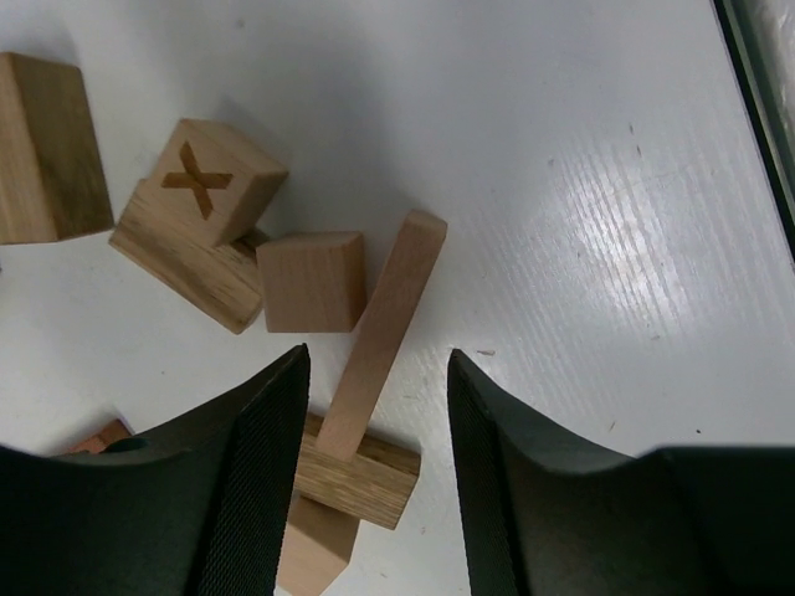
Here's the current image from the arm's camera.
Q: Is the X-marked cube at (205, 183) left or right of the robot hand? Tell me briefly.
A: Left.
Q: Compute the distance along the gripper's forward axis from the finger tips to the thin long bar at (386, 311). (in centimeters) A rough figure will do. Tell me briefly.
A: Approx. 2 cm.
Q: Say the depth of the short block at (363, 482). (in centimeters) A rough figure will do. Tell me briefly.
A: About 20 cm.
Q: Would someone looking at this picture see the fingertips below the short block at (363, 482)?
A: No.
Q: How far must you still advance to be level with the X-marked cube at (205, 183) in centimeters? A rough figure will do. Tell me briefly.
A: About 4 cm, forward only.
